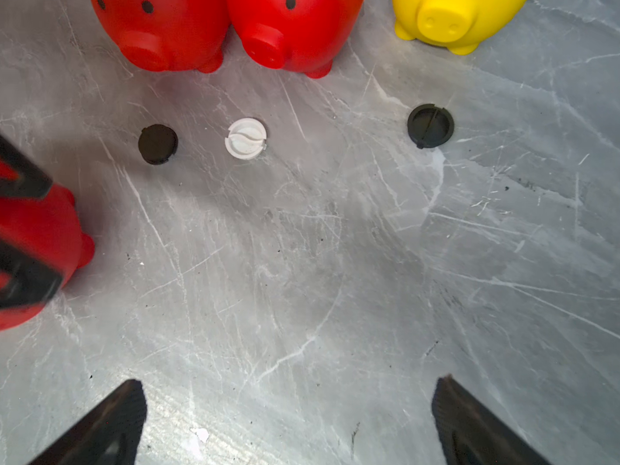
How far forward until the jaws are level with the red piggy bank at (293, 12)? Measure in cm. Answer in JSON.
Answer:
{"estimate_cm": 16.7}
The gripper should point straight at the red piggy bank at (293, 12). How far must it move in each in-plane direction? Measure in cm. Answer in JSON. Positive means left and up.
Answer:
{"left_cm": -0.1, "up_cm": 11.9}
